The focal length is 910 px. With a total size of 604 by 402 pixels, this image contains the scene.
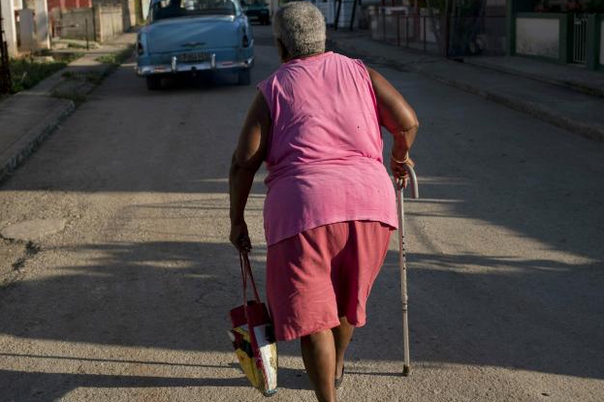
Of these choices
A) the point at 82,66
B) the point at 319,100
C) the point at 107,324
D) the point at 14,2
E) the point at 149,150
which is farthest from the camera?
the point at 14,2

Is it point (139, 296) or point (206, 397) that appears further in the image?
point (139, 296)

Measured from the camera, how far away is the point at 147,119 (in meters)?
13.8

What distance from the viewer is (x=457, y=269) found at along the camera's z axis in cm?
596

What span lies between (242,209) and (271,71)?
56.1 feet

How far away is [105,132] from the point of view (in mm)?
12685

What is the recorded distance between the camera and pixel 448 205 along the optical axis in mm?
7692

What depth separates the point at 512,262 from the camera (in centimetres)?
606

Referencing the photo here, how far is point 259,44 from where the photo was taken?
111 feet

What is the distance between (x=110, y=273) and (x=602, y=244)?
3.42 m

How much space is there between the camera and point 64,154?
11.1 metres

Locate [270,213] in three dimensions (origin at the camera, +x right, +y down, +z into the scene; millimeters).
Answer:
(-120, 49, 3534)

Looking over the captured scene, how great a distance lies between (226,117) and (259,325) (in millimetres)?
10052

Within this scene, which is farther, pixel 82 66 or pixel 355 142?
pixel 82 66

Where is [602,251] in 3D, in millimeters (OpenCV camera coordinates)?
(2070, 347, 6245)

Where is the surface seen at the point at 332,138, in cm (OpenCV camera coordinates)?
(12, -24, 353)

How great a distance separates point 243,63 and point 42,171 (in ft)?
25.4

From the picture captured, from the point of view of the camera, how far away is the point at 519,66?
1899 cm

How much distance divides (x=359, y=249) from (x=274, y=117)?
1.98ft

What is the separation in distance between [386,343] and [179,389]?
111 centimetres

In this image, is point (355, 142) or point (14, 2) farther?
point (14, 2)

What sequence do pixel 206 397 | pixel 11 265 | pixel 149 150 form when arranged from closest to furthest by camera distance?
pixel 206 397 → pixel 11 265 → pixel 149 150

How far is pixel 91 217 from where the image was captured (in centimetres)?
775
